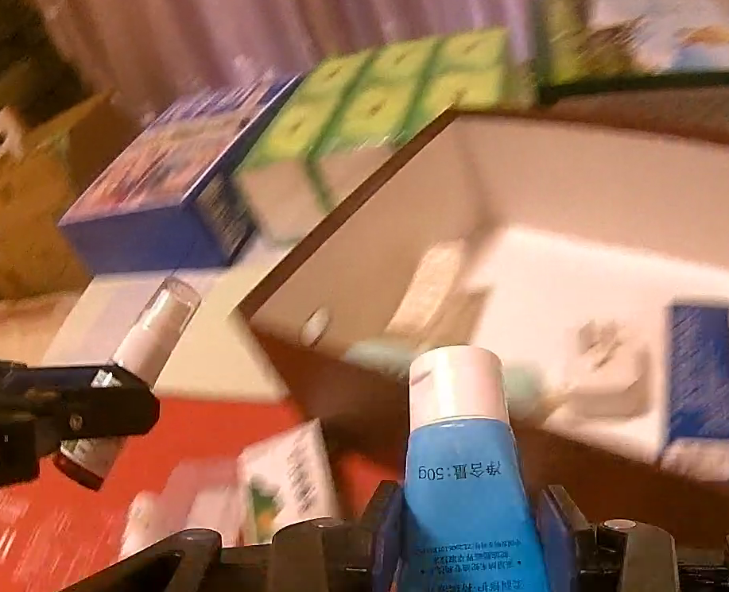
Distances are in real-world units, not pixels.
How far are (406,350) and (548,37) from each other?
32.4 centimetres

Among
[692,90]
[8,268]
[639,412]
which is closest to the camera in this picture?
[639,412]

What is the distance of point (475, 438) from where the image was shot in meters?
0.132

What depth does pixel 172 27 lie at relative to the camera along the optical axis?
1.625m

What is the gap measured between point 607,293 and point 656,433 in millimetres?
126

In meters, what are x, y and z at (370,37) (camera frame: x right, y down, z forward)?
(-0.007, -0.695, 1.502)

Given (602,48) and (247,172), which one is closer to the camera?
(602,48)

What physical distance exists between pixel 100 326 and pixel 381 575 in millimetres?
587

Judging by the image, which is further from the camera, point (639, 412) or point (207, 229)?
point (207, 229)

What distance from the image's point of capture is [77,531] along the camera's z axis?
0.408m

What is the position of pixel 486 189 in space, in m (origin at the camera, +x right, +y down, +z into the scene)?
(0.099, -0.089, 0.482)

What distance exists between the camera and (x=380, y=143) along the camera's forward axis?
1.606 ft

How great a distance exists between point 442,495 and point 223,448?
33.1 cm

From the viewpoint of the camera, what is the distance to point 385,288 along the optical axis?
0.426 meters

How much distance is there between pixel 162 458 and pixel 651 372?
1.193 feet

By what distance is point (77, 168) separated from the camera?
3.894 ft

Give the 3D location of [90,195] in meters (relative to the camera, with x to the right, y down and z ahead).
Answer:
(-0.330, -0.123, 0.653)

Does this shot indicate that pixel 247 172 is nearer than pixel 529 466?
No

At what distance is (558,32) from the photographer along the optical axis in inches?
19.30

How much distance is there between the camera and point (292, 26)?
1541 millimetres

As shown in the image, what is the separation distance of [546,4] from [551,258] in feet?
1.028

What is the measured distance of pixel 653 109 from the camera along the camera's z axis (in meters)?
0.405

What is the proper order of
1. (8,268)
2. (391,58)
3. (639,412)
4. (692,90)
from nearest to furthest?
(639,412) → (692,90) → (391,58) → (8,268)
